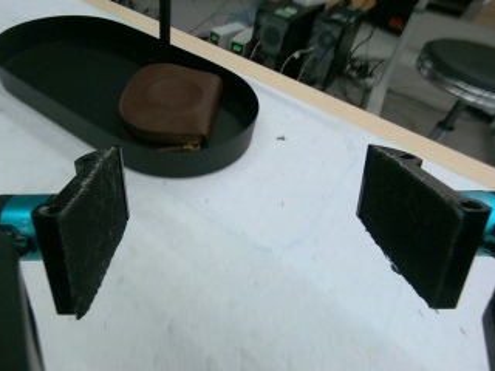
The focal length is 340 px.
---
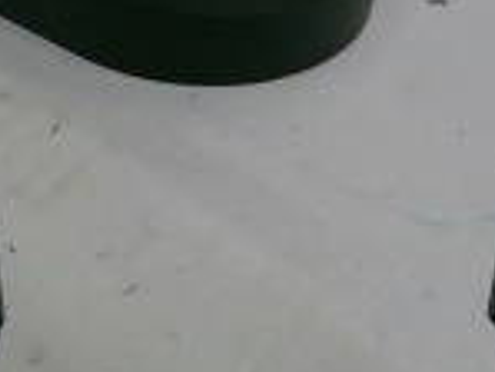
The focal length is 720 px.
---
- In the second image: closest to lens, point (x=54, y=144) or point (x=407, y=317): point (x=407, y=317)
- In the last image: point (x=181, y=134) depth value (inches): 9.7
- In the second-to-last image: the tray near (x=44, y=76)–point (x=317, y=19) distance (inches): 58.4
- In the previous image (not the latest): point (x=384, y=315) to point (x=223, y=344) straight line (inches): 4.1
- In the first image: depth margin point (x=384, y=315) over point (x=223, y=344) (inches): 1.2
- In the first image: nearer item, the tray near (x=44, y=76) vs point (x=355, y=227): point (x=355, y=227)
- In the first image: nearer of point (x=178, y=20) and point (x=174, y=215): point (x=174, y=215)
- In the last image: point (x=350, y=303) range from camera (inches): 8.1
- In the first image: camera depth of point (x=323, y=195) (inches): 11.3
